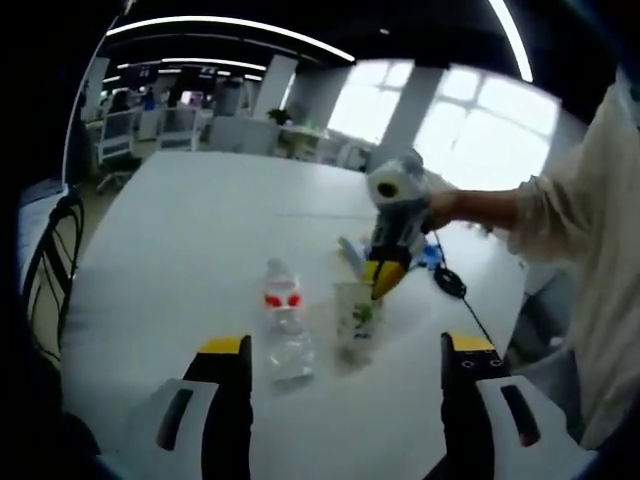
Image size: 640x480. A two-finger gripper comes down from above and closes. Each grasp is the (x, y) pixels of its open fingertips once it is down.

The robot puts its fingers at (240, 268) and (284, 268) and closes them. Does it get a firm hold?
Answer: No

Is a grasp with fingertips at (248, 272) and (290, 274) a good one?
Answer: No

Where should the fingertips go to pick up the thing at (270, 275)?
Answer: [[254, 310], [305, 308]]

